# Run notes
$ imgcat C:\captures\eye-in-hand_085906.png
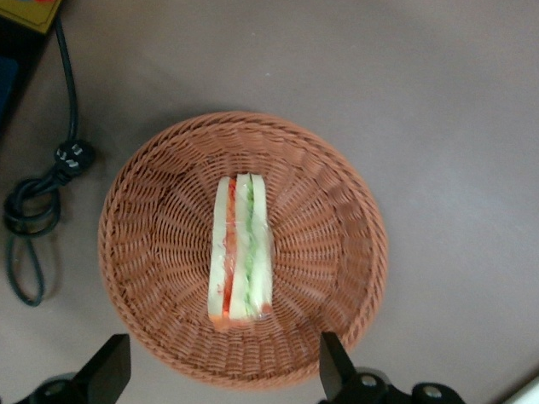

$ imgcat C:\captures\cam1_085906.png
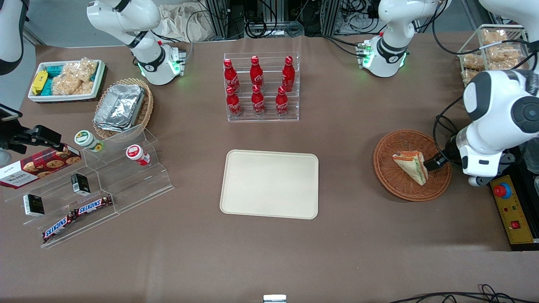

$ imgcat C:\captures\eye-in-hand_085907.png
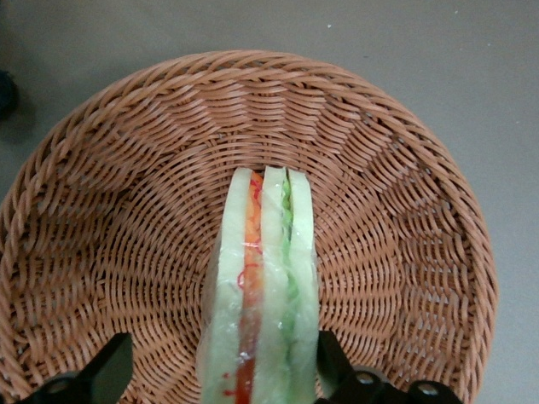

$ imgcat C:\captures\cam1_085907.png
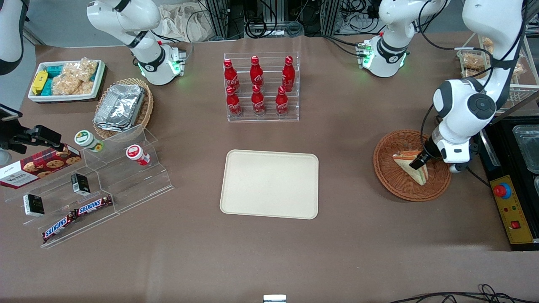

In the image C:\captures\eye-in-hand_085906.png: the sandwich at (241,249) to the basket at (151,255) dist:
14.1 centimeters
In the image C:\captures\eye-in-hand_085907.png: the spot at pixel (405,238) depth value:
22.8 centimeters
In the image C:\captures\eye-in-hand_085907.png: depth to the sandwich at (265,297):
15.3 centimeters
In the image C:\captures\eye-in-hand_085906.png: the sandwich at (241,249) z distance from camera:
29.7 centimeters
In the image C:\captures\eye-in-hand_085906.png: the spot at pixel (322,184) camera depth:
35.0 centimeters
